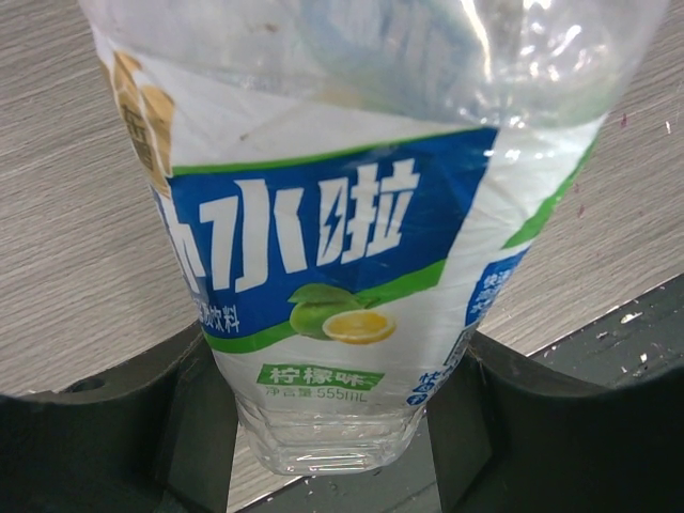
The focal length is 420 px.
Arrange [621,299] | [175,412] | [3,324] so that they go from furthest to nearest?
[621,299], [3,324], [175,412]

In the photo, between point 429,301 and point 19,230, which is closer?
point 429,301

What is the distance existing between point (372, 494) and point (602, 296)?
194 millimetres

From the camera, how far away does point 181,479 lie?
0.083 meters

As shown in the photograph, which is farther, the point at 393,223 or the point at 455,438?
the point at 455,438

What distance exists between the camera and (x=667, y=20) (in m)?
0.296

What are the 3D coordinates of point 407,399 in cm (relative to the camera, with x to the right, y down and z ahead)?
(1.5, 3.3, 9.8)

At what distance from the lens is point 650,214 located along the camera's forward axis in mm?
286

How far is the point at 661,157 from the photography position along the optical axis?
0.290m

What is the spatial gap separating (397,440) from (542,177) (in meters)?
0.088

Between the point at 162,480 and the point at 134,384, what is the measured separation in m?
0.019

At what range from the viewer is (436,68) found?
0.051 meters

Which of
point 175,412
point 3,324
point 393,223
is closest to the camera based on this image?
point 393,223

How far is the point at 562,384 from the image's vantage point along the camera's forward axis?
0.075 metres

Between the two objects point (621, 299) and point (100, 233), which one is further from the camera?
point (621, 299)

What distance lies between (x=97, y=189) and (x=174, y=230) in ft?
0.653

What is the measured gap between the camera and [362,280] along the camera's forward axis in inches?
2.70

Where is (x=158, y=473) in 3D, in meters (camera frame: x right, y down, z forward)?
(-0.034, 0.040, 0.077)

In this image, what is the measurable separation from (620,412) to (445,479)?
0.246ft

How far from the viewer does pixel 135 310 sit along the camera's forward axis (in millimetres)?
230

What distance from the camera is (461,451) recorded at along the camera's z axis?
0.094 metres

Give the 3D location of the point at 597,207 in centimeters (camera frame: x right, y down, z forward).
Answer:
(17.1, -3.4, 27.9)

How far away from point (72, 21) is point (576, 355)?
36.3cm
